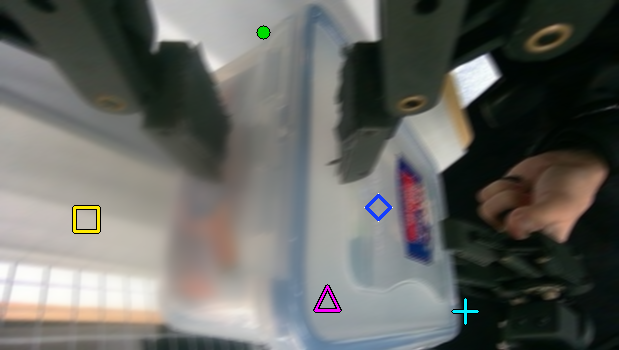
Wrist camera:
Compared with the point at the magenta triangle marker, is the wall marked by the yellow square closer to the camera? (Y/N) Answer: N
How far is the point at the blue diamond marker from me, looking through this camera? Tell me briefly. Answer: 7in.
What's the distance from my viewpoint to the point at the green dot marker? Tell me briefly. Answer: The point at the green dot marker sits about 10in away.
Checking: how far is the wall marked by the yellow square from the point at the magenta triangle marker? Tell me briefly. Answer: The distance is about 11in.
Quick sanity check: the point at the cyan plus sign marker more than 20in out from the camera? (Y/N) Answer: Y
